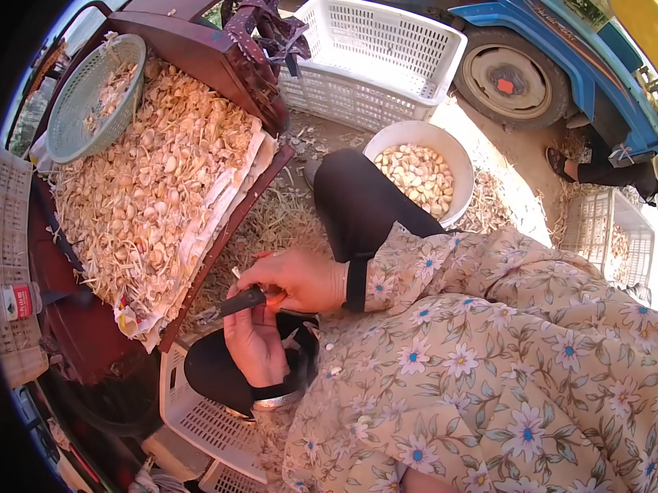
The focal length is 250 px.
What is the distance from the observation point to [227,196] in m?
0.395

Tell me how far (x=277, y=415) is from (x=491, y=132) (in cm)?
110.7

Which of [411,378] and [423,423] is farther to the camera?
[411,378]

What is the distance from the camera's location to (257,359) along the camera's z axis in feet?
0.903

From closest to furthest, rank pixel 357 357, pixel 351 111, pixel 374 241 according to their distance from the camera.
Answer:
pixel 357 357, pixel 374 241, pixel 351 111

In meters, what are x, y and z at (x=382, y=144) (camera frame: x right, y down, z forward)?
(0.127, -0.260, 0.591)

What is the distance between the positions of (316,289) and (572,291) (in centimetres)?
24.4

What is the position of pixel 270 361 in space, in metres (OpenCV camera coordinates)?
(-0.078, 0.141, 0.286)

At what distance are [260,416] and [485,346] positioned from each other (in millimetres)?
273

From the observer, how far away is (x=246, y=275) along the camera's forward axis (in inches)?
10.58

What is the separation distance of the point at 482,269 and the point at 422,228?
176mm

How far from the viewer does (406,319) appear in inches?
8.62

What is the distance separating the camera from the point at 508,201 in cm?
74.2

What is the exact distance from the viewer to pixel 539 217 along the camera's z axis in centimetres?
74.1

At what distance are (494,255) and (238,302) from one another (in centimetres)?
25.5

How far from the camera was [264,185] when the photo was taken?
0.425 meters

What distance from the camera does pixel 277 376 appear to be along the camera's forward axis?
281mm

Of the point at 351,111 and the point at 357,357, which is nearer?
the point at 357,357

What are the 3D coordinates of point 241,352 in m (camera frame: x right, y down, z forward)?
(-0.111, 0.127, 0.279)

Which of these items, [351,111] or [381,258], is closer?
[381,258]

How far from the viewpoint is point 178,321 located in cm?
43.7

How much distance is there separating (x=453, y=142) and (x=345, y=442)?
2.069 ft

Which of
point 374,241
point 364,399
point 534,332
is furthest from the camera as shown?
point 374,241
